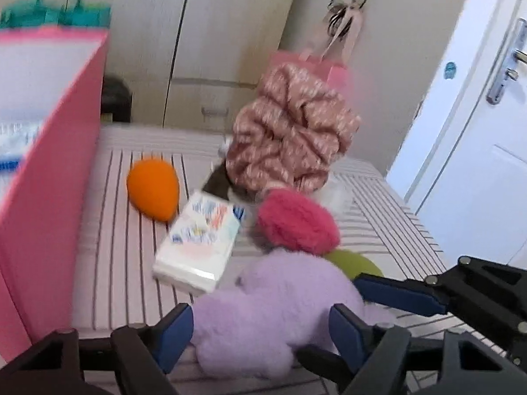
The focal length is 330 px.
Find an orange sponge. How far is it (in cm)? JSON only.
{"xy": [152, 188], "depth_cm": 22.3}
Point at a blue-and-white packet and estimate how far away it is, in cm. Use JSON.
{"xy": [0, 153], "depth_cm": 21.6}
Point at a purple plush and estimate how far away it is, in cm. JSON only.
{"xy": [269, 314], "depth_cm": 16.0}
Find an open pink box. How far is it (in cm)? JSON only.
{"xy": [48, 208], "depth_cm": 11.4}
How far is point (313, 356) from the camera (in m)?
0.15
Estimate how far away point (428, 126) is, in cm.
56.8
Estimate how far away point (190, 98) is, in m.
1.02
